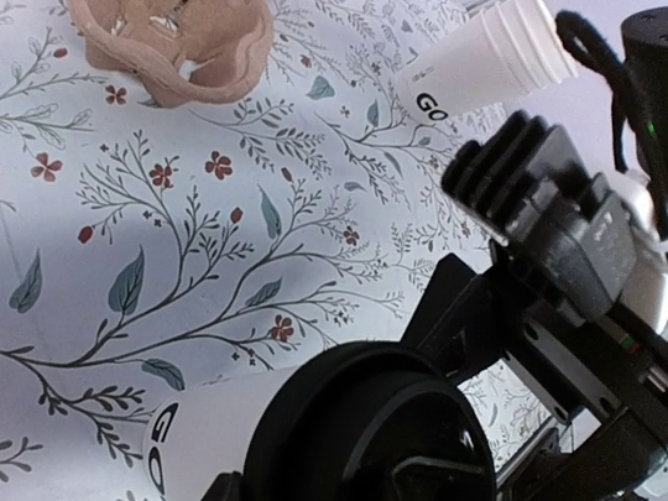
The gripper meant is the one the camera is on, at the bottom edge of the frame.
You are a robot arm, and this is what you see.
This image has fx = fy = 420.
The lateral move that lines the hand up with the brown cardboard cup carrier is 9 centimetres left.
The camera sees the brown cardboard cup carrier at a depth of 20 centimetres.
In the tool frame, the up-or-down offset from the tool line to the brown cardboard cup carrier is 13 centimetres up.
